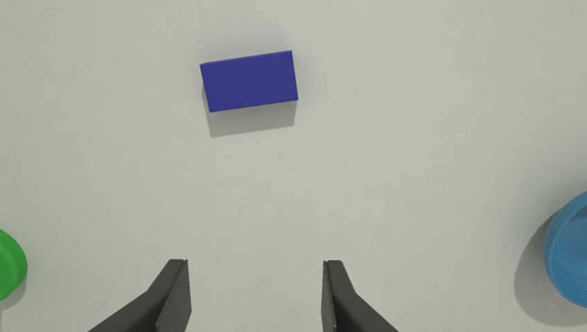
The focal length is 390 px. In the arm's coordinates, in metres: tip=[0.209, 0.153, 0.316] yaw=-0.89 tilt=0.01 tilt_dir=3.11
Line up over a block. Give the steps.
Block: pixel (250, 81)
Spot straight below the gripper: (278, 121)
Gap right in the image ≈ -0.024 m
Gap up in the image ≈ 0.042 m
Image right, in the arm's axes = (cos(yaw), sin(yaw)) = (cos(-0.89), sin(-0.89)) = (0.629, -0.777)
Image up, in the arm's axes = (-sin(yaw), cos(yaw)) = (0.777, 0.629)
Move = gap right × image right + gap up × image up = -0.024 × (0.629, -0.777) + 0.042 × (0.777, 0.629) = (0.018, 0.045) m
New position = tip + move = (0.209, 0.153) + (0.018, 0.045) = (0.227, 0.198) m
Length of the move = √(0.018² + 0.045²) = 0.048 m
Lined up already (within 0.02 m)? 0.048 ≥ 0.02, so no
